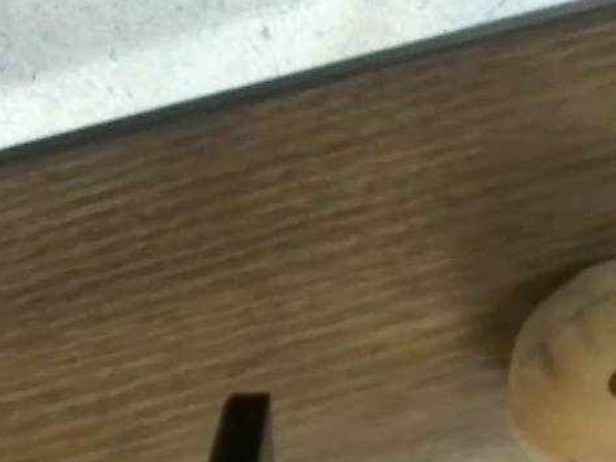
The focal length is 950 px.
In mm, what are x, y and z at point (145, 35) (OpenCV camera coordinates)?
(-150, -181, 926)

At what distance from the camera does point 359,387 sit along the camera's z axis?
190mm

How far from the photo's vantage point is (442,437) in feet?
0.64

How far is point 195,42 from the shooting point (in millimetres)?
930

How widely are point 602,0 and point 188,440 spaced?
0.379 ft

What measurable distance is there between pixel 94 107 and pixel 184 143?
797 mm

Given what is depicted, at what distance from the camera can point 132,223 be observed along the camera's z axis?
177 mm

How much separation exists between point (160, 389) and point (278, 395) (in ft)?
0.08

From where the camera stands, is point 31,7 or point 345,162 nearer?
point 345,162

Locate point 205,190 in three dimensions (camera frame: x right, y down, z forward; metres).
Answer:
(-0.018, -0.007, 0.176)

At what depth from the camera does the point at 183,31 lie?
3.041ft

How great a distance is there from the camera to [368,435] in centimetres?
19.3

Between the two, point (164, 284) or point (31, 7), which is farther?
point (31, 7)

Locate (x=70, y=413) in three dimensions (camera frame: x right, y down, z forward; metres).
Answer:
(-0.047, 0.036, 0.188)

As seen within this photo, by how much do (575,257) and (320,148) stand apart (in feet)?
0.18

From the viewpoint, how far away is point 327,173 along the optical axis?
176 millimetres

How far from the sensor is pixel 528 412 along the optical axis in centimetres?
16.7

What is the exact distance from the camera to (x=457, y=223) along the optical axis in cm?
18.0

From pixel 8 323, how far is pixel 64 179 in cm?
3.0

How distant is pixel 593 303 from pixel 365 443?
0.193ft

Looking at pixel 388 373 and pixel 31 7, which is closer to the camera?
pixel 388 373
